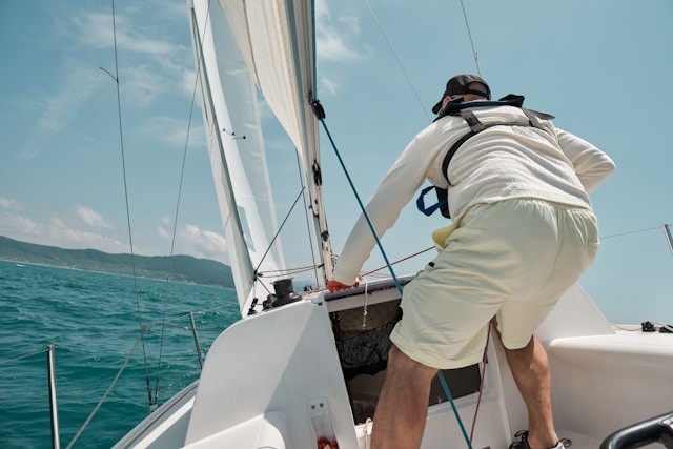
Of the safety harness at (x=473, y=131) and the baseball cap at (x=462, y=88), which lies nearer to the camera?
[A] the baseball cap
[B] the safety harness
B
